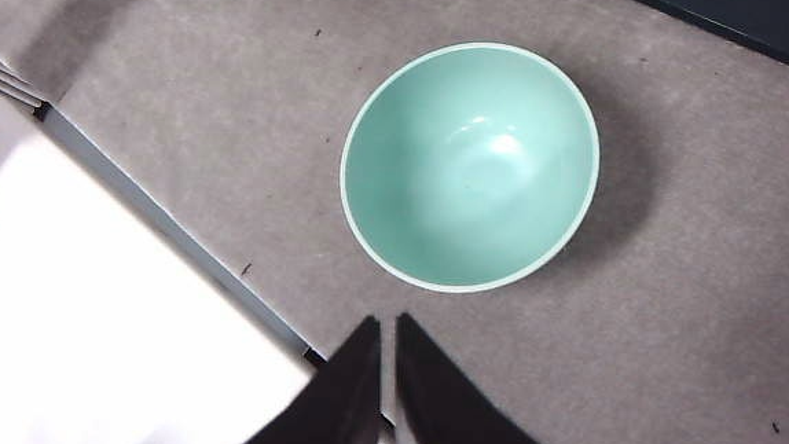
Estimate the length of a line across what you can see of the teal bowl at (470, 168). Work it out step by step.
True size ≈ 12.3 cm
Edge pixels: (376, 262), (563, 74)
Size in pixels = √((563 - 376)² + (262 - 74)²) = 265 px
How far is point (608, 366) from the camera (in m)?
0.29
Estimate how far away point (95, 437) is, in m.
0.37
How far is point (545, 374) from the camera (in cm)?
29.5
